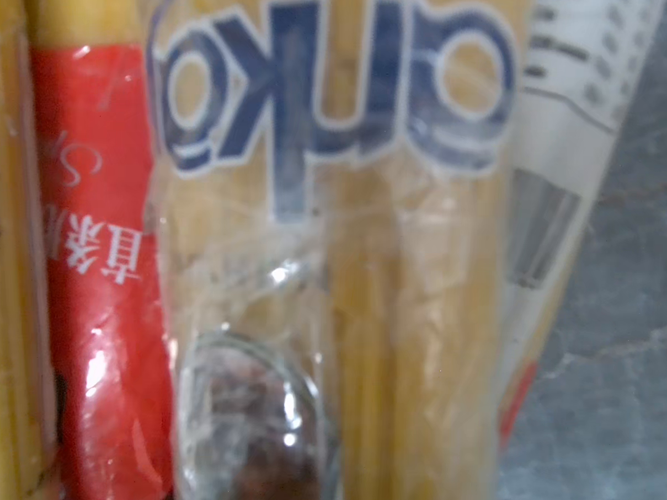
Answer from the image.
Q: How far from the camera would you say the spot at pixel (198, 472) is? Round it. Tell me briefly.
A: Maybe 5 centimeters.
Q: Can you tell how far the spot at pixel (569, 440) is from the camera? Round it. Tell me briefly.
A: It's 11 centimeters away.
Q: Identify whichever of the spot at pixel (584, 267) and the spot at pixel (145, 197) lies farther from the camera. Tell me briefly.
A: Looks like the spot at pixel (584, 267).
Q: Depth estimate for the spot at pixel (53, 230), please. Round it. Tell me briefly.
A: Roughly 8 centimeters from the viewpoint.
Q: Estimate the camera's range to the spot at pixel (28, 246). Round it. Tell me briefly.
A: Somewhere near 7 centimeters.
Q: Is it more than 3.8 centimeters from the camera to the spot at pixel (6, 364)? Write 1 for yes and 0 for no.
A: 1
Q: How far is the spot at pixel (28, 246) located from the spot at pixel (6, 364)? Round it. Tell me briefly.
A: roughly 2 centimeters
